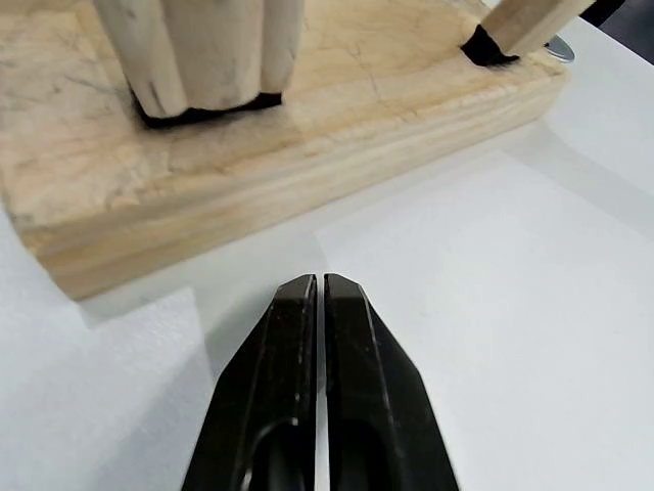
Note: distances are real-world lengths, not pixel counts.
Query: Compute the norm of the vector from the spot at (299, 307) to the spot at (454, 344). Reply in plain English.
Result: About 2.3 in.
Query: Work out how far the spot at (324, 117) is from the spot at (348, 345). Reply in plain English.
Result: Estimated: 3.0 in.
Query: Tell me how far it is between the spot at (584, 477) and the spot at (344, 57). Reply in plain English.
Result: roughly 6.7 in
Query: I'd like to know which is nearer the camera: the spot at (584, 477) or the spot at (348, 345). Reply in plain English.
Result: The spot at (348, 345) is closest.
Query: What's the z-distance of the spot at (324, 117) from the camera? Reply in plain English.
Result: Estimated at 4.0 in.
